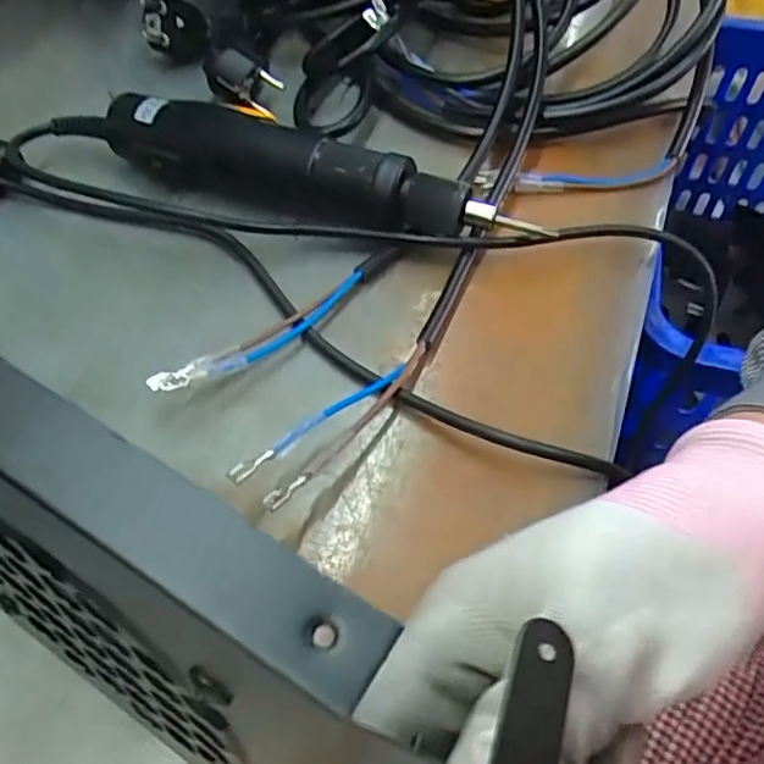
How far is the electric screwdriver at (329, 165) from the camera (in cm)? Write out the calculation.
Edges: (110, 125), (554, 234)
Physical span across the view ≈ 24.7 cm
Span in the image = √((554 − 110)² + (234 − 125)²) = 457 px
Focal length ≈ 680 px
Depth = focal length × physical span / span in the image = 680 × 24.7 / 457 = 36.8 cm
